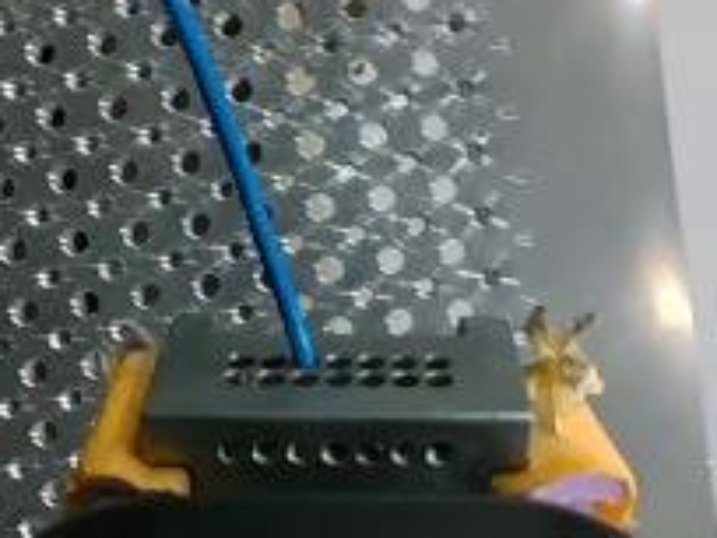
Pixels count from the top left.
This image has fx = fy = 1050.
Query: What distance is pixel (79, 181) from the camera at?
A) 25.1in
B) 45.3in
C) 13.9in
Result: C
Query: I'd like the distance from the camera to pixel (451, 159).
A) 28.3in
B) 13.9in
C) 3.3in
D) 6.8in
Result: B
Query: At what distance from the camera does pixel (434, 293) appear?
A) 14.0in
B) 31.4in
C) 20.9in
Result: A
